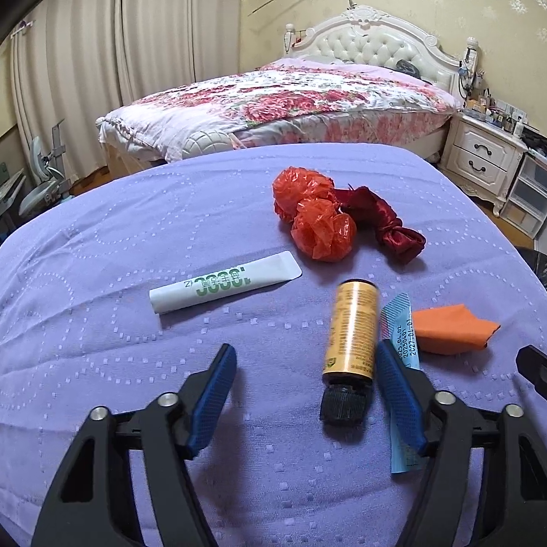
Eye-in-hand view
How wide must the gripper open to fit around the white tube at (277, 268)? Tell me briefly. -> The estimated width of the white tube at (277, 268) is 15 millimeters.
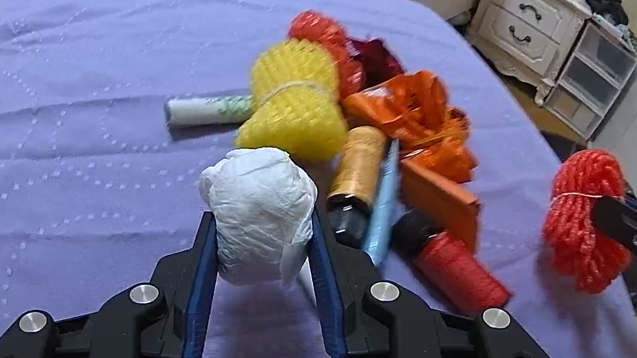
How wide must the gripper open to fit around the white tissue ball at (259, 197)? Tell me briefly. -> The estimated width of the white tissue ball at (259, 197) is 28 millimeters.
